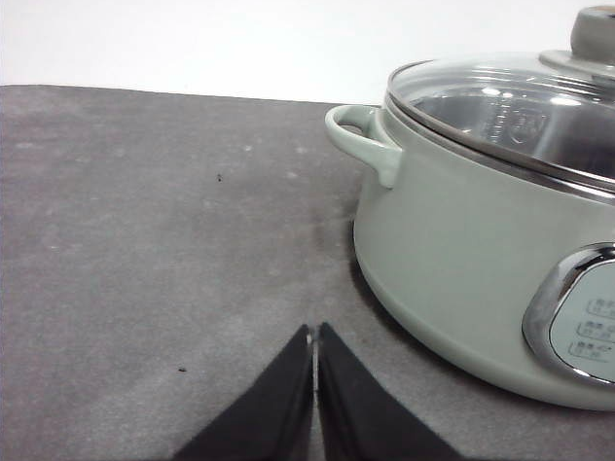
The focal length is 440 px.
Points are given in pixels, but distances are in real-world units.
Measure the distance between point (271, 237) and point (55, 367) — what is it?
182 millimetres

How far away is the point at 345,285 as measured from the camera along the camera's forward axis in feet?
1.090

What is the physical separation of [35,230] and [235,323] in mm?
194

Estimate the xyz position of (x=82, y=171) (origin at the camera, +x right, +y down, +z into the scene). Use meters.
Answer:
(-0.226, -0.059, 0.454)

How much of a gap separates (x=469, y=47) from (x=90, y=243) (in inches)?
25.04

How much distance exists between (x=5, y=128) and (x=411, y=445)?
0.607m

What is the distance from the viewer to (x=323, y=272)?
343 mm

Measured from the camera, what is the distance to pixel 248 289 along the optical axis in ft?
1.053

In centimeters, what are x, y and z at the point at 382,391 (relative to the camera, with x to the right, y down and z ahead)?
(1.5, 3.3, 9.0)

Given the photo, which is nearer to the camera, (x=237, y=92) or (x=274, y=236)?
(x=274, y=236)

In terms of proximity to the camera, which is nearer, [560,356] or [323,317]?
[560,356]

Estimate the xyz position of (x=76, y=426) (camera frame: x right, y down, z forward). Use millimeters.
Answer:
(-115, 98, 224)

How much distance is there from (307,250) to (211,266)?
7.9cm

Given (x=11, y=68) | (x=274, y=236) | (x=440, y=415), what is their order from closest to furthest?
(x=440, y=415)
(x=274, y=236)
(x=11, y=68)

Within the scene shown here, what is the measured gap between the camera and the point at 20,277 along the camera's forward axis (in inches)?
12.33

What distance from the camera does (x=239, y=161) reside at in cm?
50.7

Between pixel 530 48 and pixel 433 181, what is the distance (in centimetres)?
64.4

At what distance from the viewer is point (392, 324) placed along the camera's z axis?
30.0 cm

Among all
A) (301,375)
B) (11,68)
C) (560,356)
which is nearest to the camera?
(301,375)

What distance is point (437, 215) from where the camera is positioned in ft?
0.732

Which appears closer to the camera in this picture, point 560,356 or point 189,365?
point 560,356

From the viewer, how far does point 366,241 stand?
0.293 metres

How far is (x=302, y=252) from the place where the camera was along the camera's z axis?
365mm
